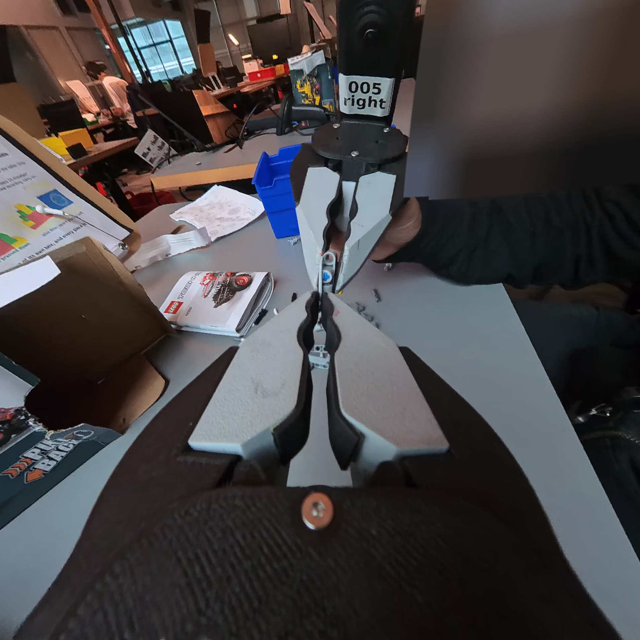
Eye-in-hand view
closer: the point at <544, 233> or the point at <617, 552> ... The point at <617, 552>
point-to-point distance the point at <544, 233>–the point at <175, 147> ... 375.7 cm
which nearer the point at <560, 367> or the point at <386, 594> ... The point at <386, 594>
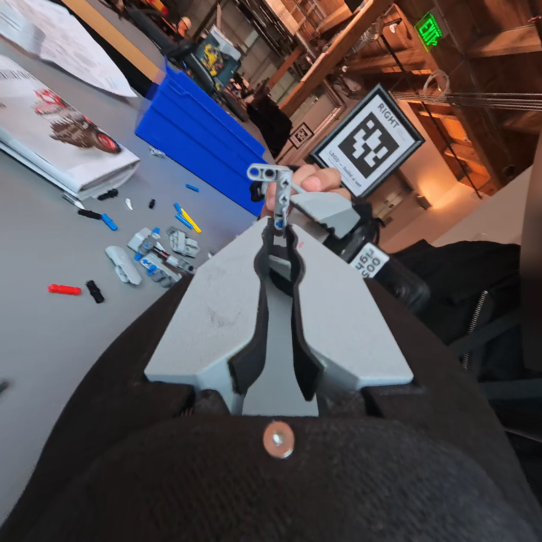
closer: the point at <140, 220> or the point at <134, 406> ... The point at <134, 406>
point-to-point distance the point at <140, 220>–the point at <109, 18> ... 58.2 cm
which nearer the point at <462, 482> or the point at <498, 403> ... The point at <462, 482>
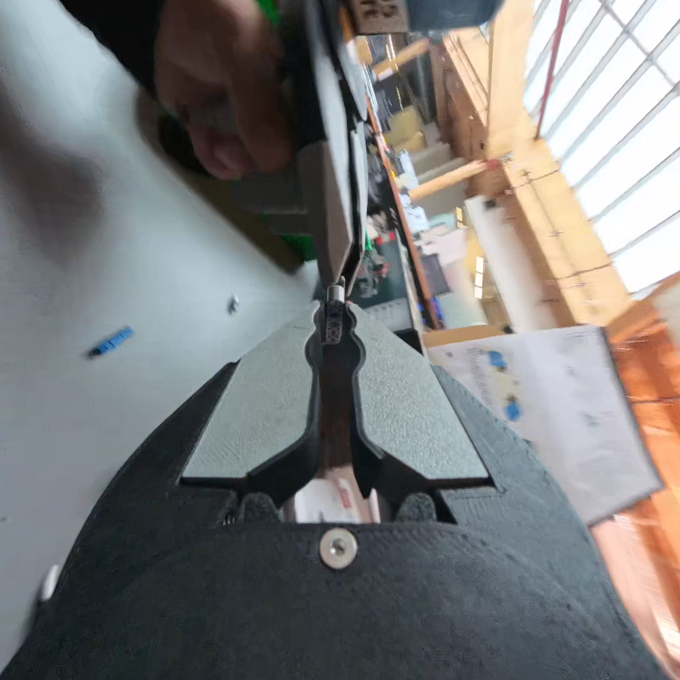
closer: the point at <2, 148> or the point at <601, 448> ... The point at <2, 148>
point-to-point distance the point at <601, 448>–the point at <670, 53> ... 623.2 cm
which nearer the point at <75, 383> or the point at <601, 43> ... The point at <75, 383>
